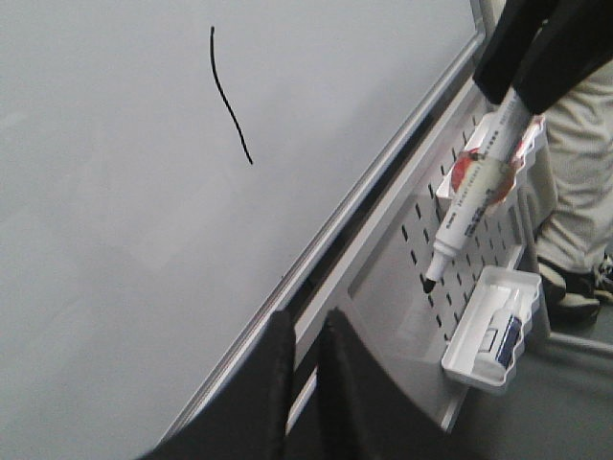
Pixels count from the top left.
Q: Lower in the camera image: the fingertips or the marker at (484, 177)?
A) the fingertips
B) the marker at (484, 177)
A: A
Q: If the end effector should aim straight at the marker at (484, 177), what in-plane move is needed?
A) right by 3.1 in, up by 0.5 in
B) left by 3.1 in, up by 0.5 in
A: A
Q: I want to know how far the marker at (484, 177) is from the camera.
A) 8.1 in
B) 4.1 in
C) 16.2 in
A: A
